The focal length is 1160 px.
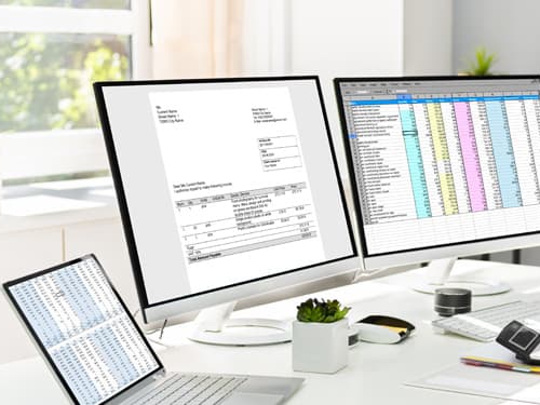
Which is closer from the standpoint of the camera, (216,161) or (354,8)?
(216,161)

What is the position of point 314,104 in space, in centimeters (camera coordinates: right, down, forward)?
(8, -18, 219)

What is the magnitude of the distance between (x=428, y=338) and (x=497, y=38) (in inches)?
84.9

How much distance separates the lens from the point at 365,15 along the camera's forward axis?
3847mm

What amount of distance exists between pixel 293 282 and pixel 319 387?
1.16 ft

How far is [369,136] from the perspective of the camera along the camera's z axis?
229cm

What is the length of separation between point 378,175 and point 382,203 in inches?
2.2

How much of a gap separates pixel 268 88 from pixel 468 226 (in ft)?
1.90

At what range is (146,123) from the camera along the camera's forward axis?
1873 millimetres

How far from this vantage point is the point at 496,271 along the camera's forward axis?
271cm

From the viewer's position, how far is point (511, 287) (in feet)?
8.25

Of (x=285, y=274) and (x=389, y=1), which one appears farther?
(x=389, y=1)

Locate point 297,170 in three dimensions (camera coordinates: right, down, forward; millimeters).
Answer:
(50, -59, 2114)

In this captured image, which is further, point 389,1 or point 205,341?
point 389,1

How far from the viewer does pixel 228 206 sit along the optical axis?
77.4 inches

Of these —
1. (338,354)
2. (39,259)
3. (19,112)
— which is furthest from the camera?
(19,112)

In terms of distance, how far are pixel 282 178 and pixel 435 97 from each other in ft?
1.55

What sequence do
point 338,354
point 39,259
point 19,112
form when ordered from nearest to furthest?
1. point 338,354
2. point 39,259
3. point 19,112

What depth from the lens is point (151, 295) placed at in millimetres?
1828

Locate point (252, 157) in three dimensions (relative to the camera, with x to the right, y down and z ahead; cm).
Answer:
(-3, -8, 202)

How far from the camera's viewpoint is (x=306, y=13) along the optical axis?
397 centimetres

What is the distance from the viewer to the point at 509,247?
246cm

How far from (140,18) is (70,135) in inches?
18.3
